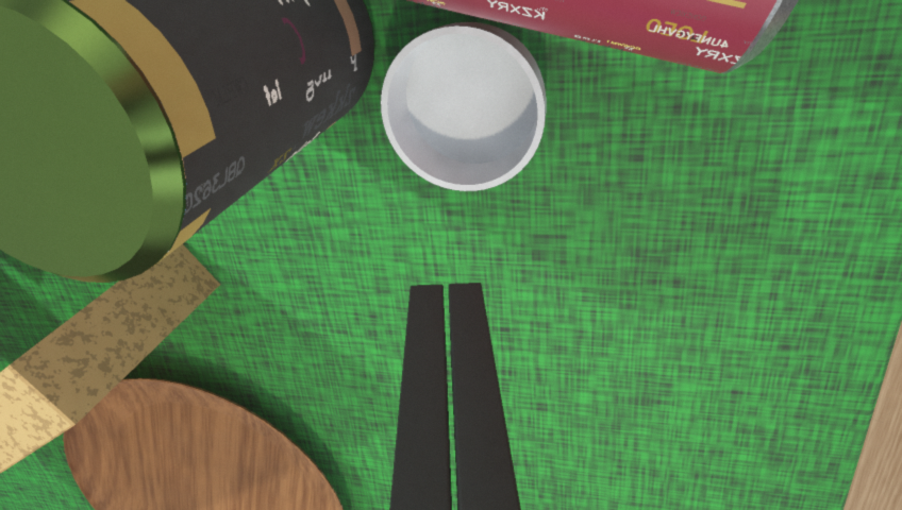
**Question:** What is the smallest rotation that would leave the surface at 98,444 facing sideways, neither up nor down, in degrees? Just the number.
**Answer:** 71

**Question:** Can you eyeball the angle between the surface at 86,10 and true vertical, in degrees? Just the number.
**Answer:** 2

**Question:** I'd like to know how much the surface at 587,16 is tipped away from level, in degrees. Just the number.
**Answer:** 48

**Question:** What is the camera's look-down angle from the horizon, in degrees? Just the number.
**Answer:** 57

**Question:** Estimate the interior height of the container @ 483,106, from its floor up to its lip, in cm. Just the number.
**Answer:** 1.6

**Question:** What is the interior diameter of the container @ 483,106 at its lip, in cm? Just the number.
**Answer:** 5.0

